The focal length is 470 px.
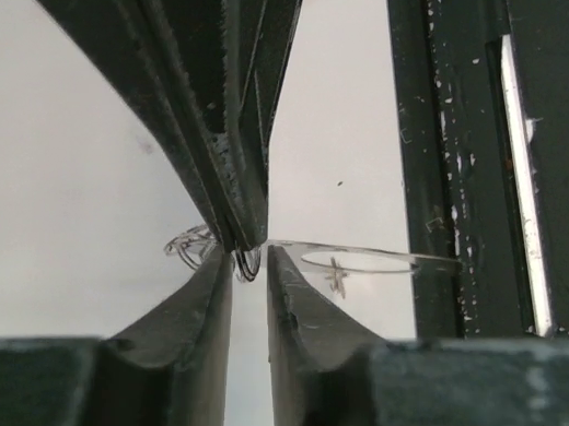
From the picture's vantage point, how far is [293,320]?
0.288 feet

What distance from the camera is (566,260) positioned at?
35.4 centimetres

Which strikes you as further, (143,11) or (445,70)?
(445,70)

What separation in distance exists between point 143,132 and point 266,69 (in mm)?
404

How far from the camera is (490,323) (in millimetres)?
366

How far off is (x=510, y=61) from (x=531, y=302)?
0.621 feet

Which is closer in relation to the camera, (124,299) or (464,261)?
(464,261)

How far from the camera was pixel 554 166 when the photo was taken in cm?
36.4

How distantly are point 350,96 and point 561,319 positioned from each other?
24.3cm

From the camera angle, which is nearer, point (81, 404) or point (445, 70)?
point (81, 404)

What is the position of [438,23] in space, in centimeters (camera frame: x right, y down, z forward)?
(13.2, -16.4, 40.8)

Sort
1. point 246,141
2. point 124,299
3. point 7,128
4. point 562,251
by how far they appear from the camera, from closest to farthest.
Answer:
point 246,141 < point 562,251 < point 124,299 < point 7,128

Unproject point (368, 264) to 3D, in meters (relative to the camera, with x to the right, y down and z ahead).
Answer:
(0.070, 0.044, 0.405)

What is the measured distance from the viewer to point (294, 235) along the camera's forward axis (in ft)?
1.408

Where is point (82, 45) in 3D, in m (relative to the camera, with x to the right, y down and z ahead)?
(-0.038, -0.032, 0.085)

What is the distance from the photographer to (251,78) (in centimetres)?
11.6

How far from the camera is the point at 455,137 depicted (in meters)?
0.391

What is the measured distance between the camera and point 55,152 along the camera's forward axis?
54.4 centimetres

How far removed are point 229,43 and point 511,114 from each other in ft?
1.150

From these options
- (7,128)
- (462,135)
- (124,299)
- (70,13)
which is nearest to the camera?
(70,13)

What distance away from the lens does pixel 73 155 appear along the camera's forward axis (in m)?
0.534

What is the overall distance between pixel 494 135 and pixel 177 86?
346mm

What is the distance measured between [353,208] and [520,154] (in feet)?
0.444
